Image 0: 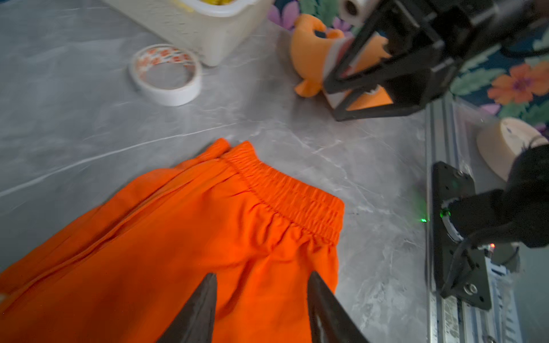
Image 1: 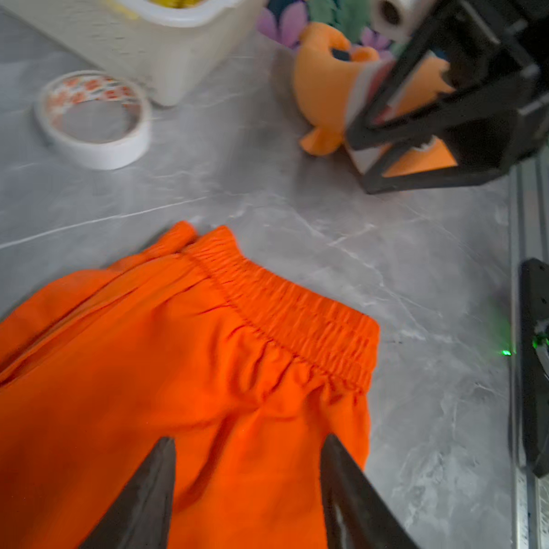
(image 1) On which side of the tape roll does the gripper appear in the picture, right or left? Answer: Right
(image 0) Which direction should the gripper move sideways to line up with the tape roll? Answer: Left
